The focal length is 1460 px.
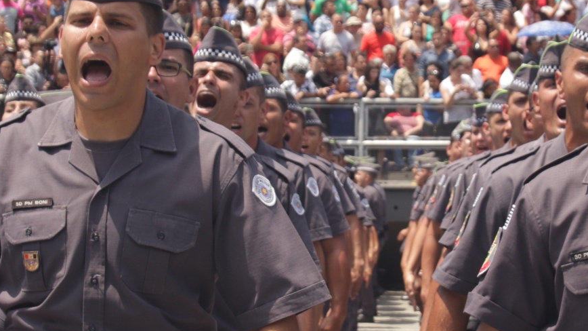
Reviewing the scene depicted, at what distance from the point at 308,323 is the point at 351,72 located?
1428cm

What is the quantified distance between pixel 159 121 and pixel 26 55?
16.8 metres

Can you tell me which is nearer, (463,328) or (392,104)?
(463,328)

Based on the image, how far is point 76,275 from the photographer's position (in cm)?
431

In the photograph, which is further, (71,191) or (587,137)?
(587,137)

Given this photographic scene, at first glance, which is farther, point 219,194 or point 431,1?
point 431,1

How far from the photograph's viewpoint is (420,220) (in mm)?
14834

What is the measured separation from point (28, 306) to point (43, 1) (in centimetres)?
1892

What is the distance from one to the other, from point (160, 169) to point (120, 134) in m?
0.19

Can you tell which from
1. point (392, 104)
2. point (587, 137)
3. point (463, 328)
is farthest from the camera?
point (392, 104)

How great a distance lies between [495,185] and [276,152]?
403 cm

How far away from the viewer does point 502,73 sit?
20.0 metres

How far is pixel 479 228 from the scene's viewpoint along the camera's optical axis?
500cm

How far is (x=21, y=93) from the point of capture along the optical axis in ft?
32.9

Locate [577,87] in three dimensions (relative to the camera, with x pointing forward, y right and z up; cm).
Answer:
(656, 128, 35)

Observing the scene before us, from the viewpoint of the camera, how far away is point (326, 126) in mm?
19735

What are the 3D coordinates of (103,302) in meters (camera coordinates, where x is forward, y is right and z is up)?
(4.28, -0.55, -0.40)

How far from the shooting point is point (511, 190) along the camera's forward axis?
16.5 feet

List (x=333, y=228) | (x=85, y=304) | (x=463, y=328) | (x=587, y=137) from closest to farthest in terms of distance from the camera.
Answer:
(x=85, y=304)
(x=463, y=328)
(x=587, y=137)
(x=333, y=228)

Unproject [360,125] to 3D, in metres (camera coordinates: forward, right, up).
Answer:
(19.99, 0.91, 0.55)

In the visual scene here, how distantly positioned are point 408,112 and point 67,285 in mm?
15978

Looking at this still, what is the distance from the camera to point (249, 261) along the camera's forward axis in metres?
4.34

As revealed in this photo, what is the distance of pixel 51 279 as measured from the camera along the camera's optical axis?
434 centimetres
